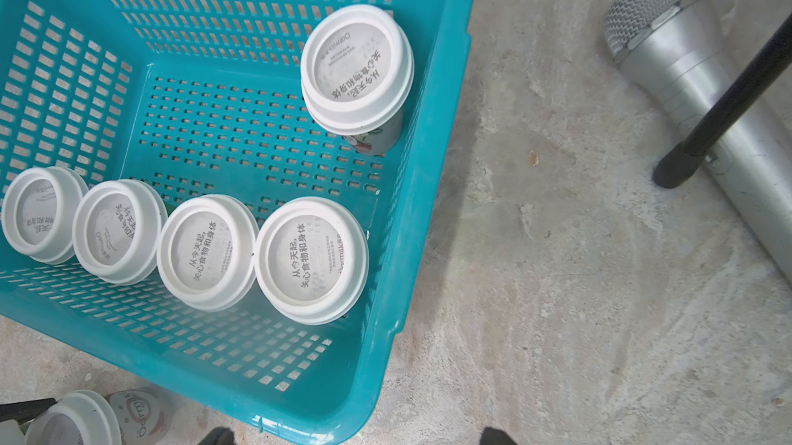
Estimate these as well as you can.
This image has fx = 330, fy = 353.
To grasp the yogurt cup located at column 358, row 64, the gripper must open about 0.070 meters.
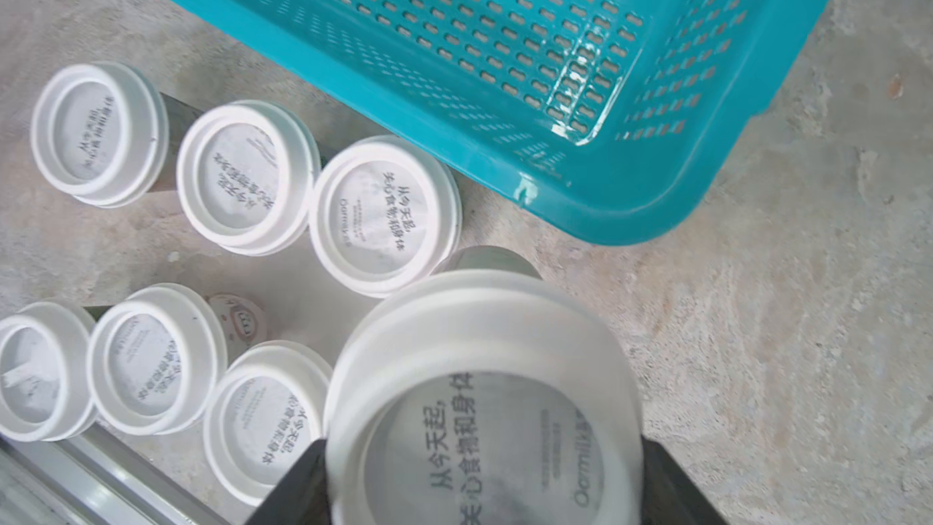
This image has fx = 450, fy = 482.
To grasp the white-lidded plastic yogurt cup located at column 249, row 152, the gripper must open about 0.073 meters.
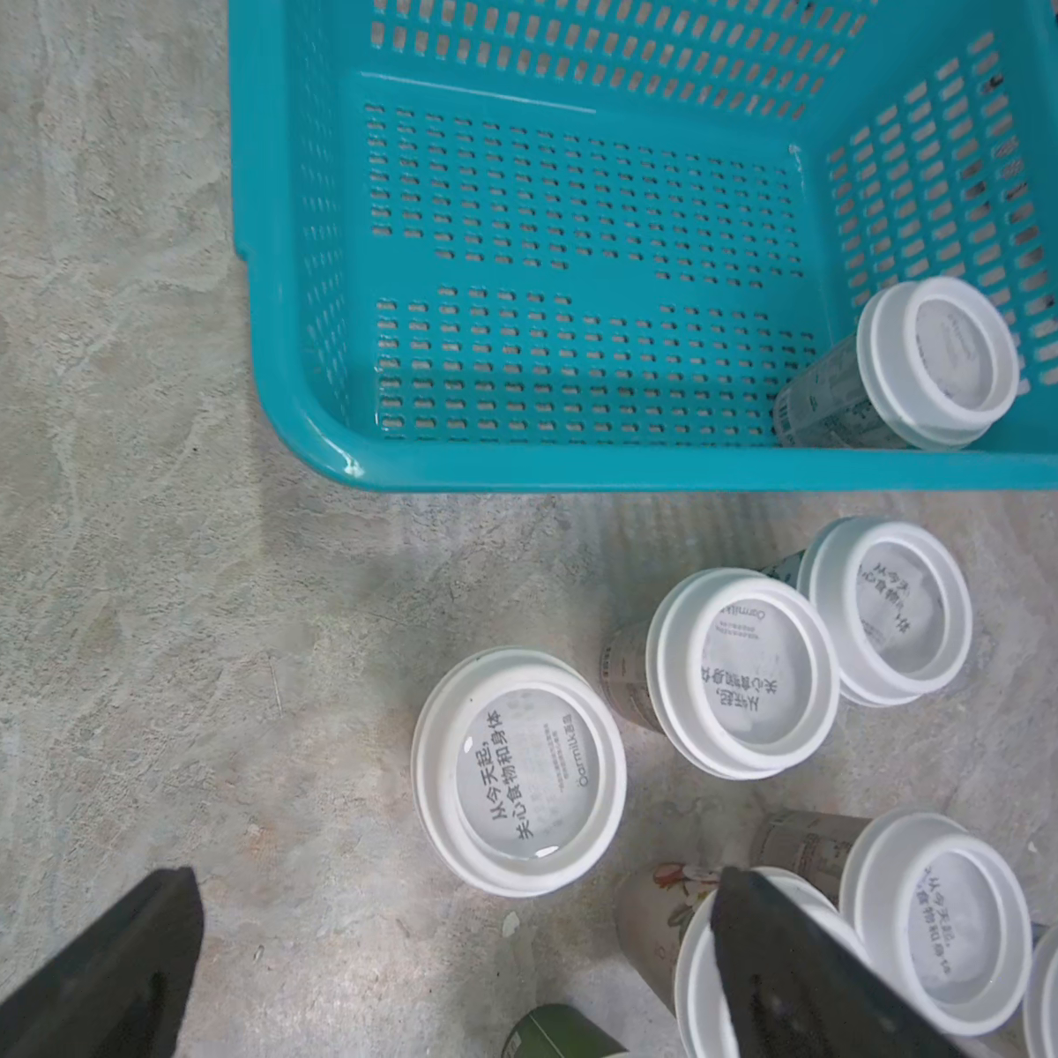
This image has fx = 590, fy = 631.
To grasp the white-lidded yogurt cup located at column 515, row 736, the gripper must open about 0.068 meters.
